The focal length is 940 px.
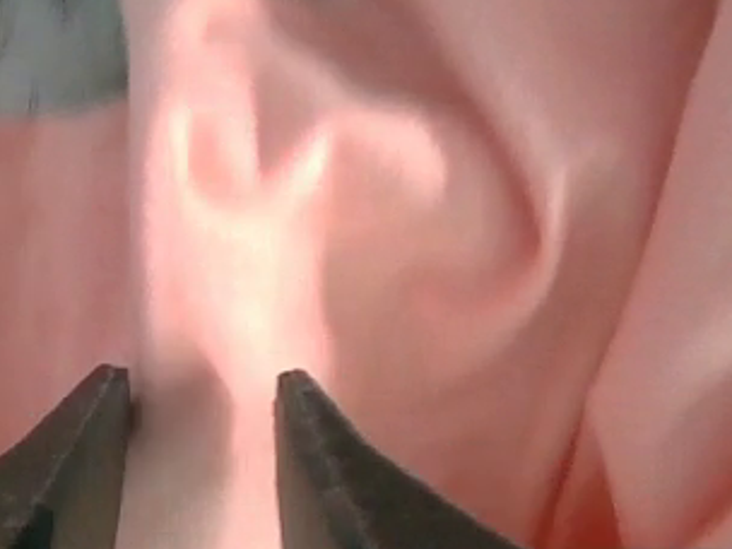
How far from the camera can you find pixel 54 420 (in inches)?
4.53

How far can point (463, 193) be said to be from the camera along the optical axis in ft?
0.531

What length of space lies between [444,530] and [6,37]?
15.4 cm

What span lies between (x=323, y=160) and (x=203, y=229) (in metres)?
0.024

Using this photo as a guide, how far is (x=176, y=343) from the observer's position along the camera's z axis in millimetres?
143

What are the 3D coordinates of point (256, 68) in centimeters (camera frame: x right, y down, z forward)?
(-1.8, -3.4, 15.5)

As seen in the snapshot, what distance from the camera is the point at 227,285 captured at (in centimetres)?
14.7

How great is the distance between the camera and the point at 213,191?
0.481 ft

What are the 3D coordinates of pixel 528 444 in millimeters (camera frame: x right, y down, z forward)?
(27, 29, 167)

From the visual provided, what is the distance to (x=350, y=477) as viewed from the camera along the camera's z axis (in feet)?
0.332

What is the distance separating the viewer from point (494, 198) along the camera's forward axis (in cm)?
16.3

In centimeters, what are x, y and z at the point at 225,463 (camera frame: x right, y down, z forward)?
(-2.2, 3.0, 14.6)

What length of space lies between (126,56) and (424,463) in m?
0.119

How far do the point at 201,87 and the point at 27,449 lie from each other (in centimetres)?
6.8

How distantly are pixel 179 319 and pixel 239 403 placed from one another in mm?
17

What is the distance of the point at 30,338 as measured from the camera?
16.5cm

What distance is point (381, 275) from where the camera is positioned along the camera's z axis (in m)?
0.163
